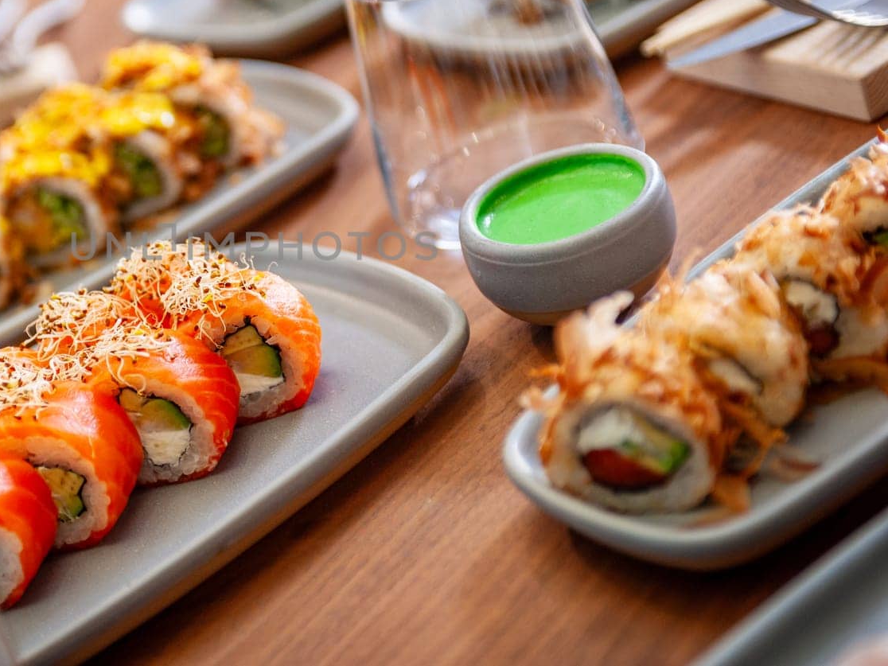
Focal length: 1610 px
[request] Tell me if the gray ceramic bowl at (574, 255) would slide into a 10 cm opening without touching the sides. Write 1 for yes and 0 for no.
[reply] 1
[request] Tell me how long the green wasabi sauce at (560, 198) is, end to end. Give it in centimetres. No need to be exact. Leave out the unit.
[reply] 5
